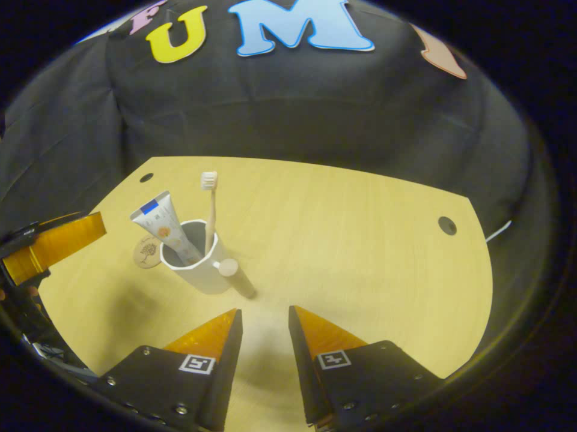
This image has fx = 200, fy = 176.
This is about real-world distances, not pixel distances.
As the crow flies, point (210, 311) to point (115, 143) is 1056 mm.
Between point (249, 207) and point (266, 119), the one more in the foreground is point (249, 207).
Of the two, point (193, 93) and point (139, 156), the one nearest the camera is point (193, 93).
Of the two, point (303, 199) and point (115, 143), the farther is point (115, 143).
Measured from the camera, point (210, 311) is 235 mm away.
